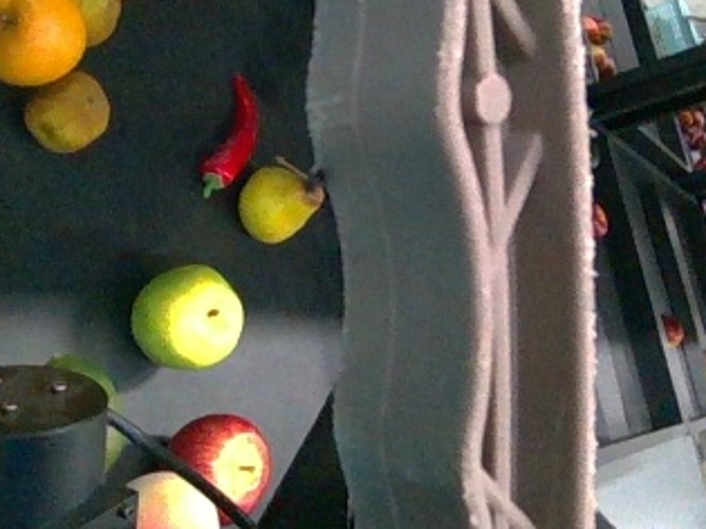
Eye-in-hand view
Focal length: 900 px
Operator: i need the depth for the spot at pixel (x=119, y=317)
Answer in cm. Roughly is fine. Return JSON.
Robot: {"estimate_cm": 62}
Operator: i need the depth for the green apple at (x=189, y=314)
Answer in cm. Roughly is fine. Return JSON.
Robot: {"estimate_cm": 60}
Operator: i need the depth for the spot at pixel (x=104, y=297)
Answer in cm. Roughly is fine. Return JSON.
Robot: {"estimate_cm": 61}
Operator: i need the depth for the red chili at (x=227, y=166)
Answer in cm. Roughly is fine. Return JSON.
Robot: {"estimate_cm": 73}
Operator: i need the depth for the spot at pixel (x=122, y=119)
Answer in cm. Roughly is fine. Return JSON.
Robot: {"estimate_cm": 67}
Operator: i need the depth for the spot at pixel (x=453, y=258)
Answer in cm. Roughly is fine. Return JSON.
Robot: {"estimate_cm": 6}
